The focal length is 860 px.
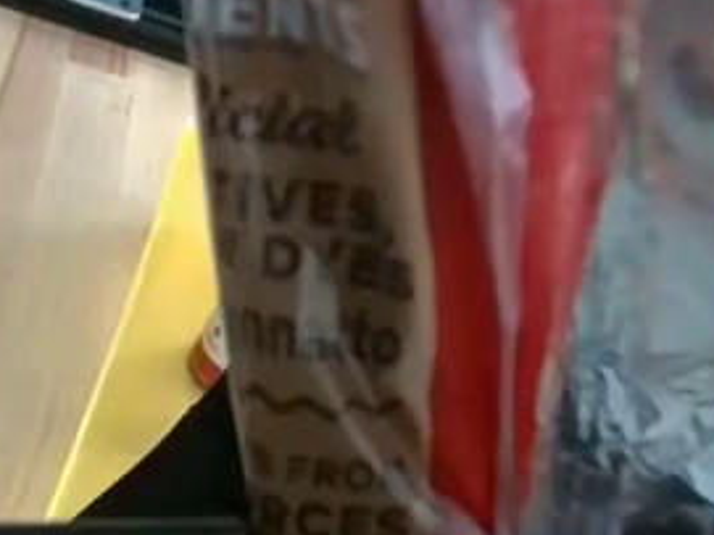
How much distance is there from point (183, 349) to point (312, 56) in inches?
15.09

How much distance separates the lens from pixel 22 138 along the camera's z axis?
0.466 metres

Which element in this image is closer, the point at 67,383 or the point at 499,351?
the point at 499,351

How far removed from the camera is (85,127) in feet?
1.626

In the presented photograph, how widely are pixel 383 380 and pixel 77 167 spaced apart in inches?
17.58

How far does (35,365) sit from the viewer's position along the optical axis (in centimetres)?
38.3

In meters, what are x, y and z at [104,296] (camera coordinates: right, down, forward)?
(-0.128, 0.014, 0.426)

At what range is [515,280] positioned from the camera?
0.206 feet

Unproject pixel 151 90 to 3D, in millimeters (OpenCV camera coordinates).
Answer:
(-135, -115, 546)

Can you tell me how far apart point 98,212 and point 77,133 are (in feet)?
0.204

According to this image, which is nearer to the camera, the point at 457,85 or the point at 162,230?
the point at 457,85

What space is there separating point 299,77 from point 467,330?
0.021 meters

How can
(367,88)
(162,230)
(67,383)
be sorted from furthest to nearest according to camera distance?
(162,230) → (67,383) → (367,88)

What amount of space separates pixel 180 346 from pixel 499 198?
1.254 feet

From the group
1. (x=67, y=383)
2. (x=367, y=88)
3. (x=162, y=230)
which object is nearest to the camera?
(x=367, y=88)

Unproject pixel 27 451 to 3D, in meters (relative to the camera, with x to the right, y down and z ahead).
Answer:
(-0.139, 0.077, 0.356)

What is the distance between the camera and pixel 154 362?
1.361 ft

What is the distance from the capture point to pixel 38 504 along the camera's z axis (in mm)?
345

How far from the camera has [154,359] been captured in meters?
0.416

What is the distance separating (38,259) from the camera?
16.51 inches

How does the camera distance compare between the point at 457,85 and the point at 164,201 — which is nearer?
the point at 457,85

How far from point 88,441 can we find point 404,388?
34.2 centimetres

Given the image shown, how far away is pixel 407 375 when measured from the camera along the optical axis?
6.0 cm
